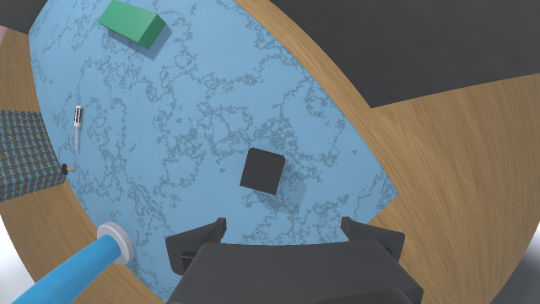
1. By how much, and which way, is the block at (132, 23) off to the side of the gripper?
Left by 9.2 inches.
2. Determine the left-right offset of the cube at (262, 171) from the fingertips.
Left by 0.8 inches.
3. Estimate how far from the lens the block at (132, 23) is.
Approx. 8.9 inches.
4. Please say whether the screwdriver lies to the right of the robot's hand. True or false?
False.
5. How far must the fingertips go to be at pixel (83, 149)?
Approx. 16.1 inches.
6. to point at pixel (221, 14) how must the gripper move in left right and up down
Left by 3.5 inches, then up by 10.3 inches.
